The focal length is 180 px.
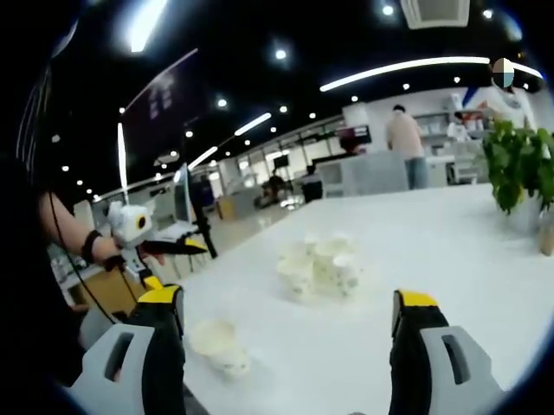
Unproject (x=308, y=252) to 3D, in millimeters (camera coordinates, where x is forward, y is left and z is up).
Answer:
(388, -47, -90)

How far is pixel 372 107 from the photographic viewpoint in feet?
13.30

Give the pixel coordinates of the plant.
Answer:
[518, 160]

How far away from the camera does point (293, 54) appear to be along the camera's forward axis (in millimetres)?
2155

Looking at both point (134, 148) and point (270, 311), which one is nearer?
point (270, 311)

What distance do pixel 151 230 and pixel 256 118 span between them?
15.552 feet

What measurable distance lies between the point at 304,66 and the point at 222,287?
3.52 metres

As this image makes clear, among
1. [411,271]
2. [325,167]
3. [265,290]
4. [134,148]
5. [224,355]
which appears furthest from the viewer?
[325,167]

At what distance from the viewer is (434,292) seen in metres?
0.23

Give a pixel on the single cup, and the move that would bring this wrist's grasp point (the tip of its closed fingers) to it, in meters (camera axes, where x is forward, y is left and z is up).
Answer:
(216, 342), offset (0.047, 0.099, -0.112)

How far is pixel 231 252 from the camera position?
2.427 feet

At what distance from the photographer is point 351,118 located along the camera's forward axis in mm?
4528

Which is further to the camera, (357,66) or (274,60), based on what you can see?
(357,66)

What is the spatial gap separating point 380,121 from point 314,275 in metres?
5.09

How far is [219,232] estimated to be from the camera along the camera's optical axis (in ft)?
14.60

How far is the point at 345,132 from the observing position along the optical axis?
2.78 m

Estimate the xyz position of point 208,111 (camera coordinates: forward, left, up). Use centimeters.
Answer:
(54.5, 28.0, 35.6)

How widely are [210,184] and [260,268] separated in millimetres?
5260

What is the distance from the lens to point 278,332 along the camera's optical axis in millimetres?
273
